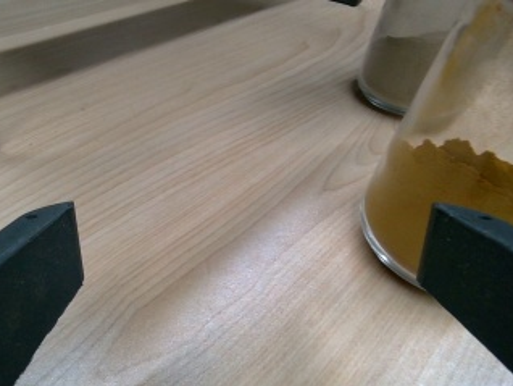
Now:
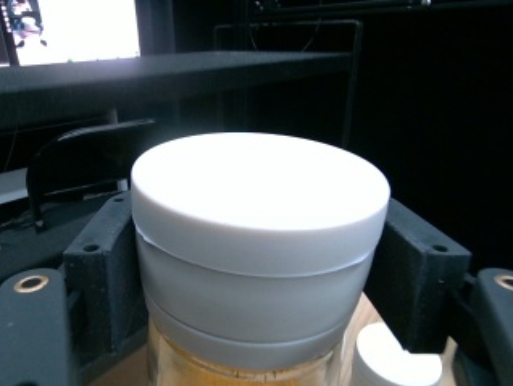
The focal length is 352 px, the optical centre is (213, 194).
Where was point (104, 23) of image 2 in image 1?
out of view
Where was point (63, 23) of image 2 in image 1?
out of view
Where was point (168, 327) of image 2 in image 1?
moved
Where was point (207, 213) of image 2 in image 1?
out of view
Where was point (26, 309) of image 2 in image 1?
on the gripper
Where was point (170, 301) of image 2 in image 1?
moved
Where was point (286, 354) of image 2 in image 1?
out of view
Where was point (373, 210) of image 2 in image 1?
moved
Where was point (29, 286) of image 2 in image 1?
on the gripper
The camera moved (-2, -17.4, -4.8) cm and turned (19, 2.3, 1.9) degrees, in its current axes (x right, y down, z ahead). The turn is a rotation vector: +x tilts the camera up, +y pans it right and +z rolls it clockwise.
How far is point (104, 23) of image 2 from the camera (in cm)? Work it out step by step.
Match in image 1: out of view, so can't triangulate
Estimated depth ≈ 185.7 cm
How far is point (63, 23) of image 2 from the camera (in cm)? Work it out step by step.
Match in image 1: out of view, so can't triangulate
Estimated depth ≈ 173.6 cm
